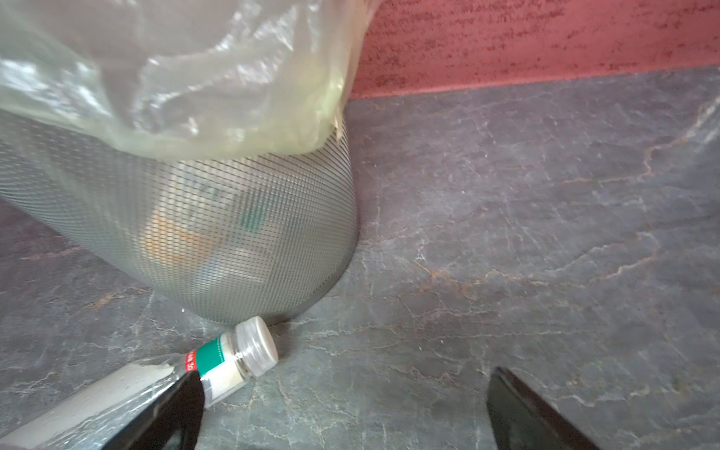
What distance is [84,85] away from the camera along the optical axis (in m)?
0.071

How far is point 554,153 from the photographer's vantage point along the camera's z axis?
0.343 m

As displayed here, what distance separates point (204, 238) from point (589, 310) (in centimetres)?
28.8

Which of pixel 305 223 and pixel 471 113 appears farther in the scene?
pixel 471 113

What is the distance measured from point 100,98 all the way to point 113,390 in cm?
22.2

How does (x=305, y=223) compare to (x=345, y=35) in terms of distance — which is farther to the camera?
(x=305, y=223)

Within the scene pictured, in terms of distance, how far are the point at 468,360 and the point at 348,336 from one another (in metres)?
0.096

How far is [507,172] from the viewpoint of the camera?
337 millimetres

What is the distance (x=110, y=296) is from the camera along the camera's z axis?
0.312m

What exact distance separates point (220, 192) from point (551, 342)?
254 mm

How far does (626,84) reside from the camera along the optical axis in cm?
39.4

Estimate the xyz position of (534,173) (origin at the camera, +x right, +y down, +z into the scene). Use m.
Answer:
(0.189, -0.053, 0.331)

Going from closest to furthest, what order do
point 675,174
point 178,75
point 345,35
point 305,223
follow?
point 178,75
point 345,35
point 305,223
point 675,174

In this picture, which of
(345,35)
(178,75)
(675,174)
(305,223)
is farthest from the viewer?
(675,174)

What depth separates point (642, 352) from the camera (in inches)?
8.73

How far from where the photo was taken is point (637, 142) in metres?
0.336

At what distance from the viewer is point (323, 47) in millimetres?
99

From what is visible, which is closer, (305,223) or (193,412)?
(193,412)

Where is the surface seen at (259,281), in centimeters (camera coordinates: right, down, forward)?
(-7.6, 4.0, 21.5)

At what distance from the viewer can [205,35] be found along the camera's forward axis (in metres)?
0.077

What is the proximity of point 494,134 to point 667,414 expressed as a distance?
0.282 metres

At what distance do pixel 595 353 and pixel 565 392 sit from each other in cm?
3.8

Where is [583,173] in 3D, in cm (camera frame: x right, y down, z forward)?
(23.3, -5.1, 32.1)
